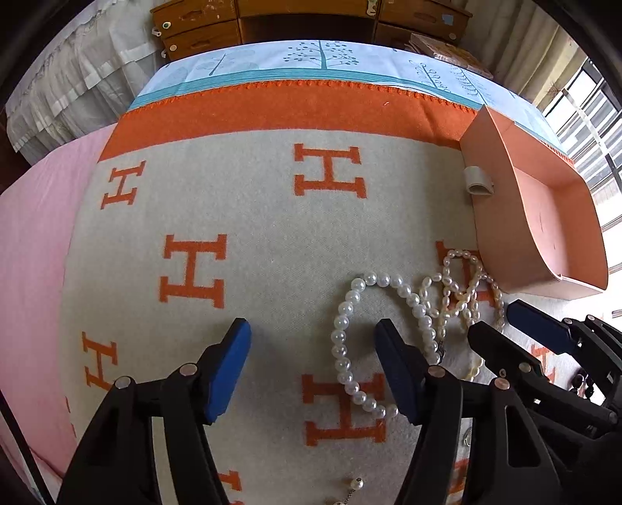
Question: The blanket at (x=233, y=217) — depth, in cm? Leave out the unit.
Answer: 13.9

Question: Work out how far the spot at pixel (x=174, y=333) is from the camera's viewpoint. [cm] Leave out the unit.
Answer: 12.1

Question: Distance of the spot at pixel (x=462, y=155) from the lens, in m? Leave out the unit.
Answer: 0.156

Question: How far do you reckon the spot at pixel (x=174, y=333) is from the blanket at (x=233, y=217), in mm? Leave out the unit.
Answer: 79

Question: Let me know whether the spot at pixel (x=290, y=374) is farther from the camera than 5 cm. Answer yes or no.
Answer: Yes

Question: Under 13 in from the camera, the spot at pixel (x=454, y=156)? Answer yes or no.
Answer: Yes

